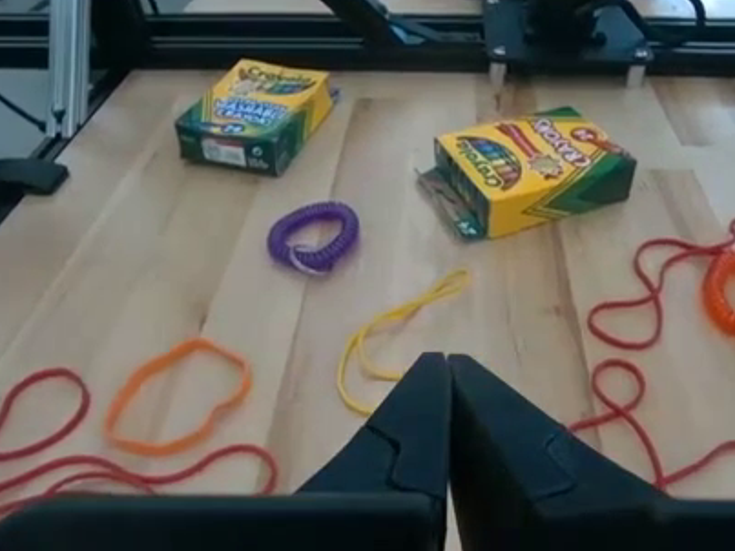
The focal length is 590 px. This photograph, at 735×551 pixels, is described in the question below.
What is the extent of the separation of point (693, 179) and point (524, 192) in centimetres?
12.9

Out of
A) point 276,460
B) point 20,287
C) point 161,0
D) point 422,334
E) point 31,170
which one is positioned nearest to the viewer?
point 276,460

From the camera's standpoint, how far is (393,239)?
33.6 centimetres

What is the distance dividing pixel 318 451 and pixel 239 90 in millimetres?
277

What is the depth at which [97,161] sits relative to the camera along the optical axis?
41.1cm

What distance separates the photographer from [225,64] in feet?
1.64

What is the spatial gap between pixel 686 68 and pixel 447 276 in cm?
30.4

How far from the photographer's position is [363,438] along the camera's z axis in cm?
7.1

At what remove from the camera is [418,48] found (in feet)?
1.56

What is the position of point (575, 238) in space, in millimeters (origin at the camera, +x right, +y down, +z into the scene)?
(118, -21, 328)

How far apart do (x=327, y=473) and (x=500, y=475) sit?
0.02 m

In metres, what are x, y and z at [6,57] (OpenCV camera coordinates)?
(-0.312, -0.189, 0.524)

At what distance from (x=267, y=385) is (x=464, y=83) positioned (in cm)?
30.7

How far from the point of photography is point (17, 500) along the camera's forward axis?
23.8 centimetres

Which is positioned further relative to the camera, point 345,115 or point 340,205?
point 345,115

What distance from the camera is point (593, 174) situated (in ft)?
1.08

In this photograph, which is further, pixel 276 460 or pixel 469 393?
pixel 276 460

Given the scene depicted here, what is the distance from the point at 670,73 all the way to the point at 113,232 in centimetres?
42.8

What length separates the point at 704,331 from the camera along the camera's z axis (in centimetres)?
27.7

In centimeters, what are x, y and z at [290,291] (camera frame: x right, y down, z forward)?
(-3.9, 0.8, 31.2)

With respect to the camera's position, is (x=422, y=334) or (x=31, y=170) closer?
(x=422, y=334)

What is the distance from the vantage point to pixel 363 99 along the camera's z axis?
45.3cm

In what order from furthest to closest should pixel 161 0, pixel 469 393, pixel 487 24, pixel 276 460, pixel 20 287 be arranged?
pixel 161 0
pixel 487 24
pixel 20 287
pixel 276 460
pixel 469 393
